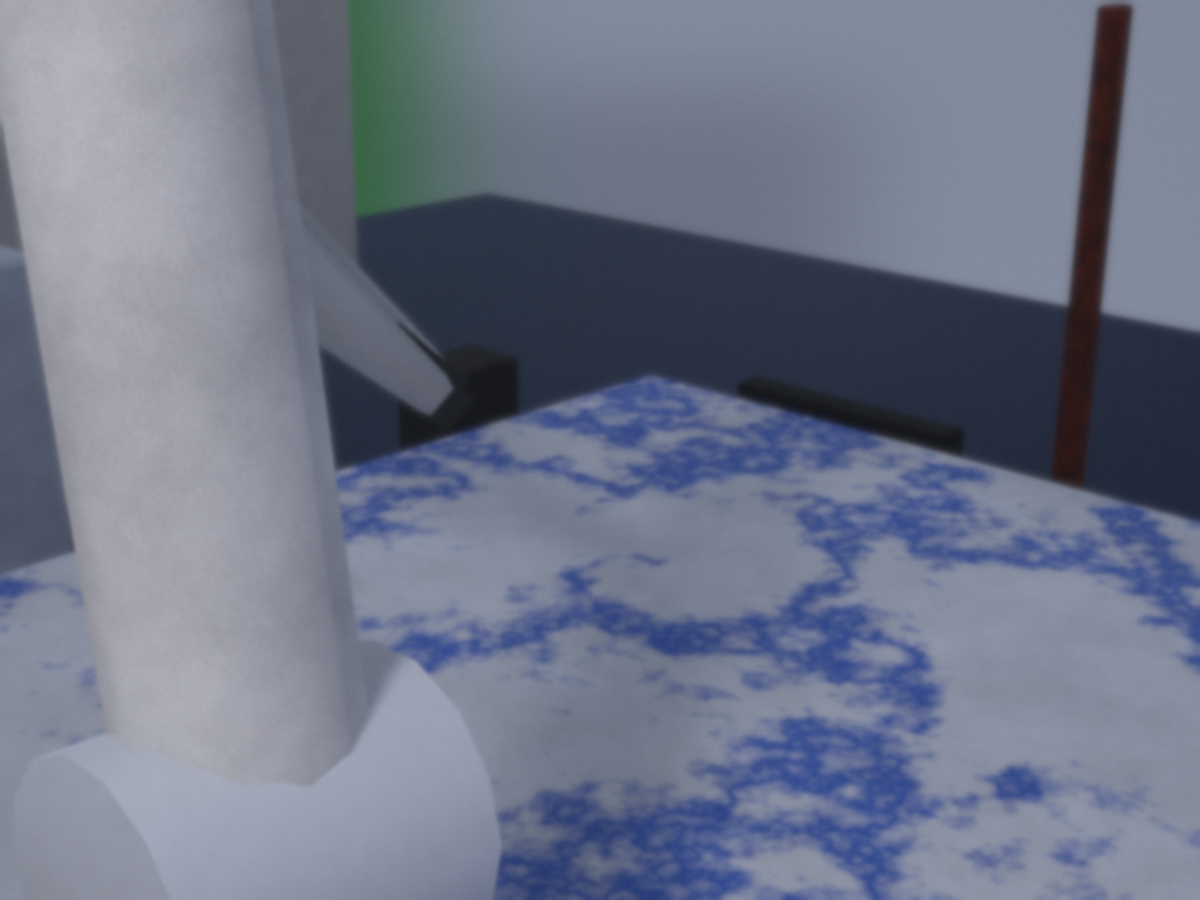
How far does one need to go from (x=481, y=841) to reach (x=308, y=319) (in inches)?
5.55

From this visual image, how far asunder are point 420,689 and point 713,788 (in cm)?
32.1

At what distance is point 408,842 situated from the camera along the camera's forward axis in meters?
0.434

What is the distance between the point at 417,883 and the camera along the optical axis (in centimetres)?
43.6

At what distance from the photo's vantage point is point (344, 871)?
421mm

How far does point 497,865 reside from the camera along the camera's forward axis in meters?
0.458

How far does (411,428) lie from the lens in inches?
105.89

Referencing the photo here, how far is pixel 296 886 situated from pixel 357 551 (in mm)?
593

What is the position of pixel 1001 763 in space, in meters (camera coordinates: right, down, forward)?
(0.177, 0.138, 0.775)

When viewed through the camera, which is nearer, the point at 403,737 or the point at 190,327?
the point at 190,327

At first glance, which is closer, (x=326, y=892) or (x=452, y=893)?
(x=326, y=892)

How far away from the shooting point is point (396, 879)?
432mm

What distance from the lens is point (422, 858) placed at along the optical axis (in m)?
0.437

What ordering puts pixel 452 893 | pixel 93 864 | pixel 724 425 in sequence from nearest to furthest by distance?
pixel 93 864 < pixel 452 893 < pixel 724 425

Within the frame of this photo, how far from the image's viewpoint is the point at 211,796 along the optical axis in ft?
1.343

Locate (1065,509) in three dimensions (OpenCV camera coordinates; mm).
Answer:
(285, 36, 1073)

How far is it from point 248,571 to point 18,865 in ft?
0.370

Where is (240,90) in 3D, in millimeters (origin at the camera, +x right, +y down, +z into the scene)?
(-81, -81, 393)

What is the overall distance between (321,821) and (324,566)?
61 millimetres

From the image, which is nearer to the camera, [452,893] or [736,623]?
[452,893]

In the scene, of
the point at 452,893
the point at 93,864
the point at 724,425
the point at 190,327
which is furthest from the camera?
the point at 724,425

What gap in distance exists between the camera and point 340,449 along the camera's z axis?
3.748m
